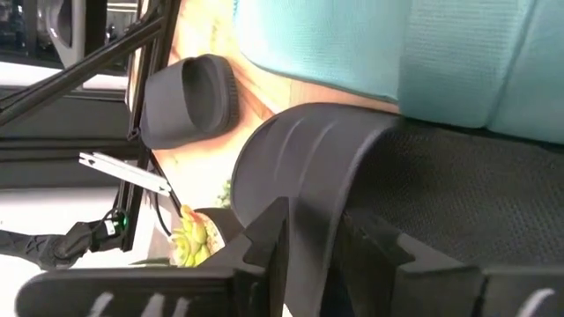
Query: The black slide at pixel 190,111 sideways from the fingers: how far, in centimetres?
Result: It's 11.8 cm left.
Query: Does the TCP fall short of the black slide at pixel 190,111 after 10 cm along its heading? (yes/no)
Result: yes
